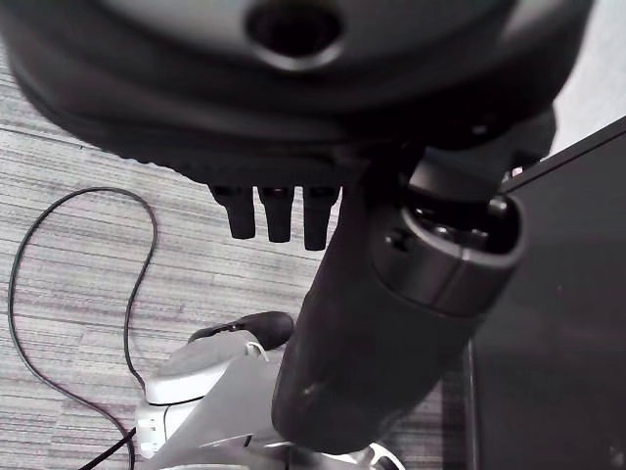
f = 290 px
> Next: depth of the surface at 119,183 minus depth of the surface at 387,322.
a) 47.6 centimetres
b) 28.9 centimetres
a
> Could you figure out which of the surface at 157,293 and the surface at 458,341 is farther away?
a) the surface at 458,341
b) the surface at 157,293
b
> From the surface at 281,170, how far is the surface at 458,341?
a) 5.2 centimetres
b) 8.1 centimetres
a
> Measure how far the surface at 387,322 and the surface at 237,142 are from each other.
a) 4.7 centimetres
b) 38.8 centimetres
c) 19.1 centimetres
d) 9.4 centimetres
a
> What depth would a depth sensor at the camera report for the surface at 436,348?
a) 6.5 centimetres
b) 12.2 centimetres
a
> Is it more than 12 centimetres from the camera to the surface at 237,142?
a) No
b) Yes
a
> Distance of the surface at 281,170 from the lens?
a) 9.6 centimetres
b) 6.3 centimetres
b
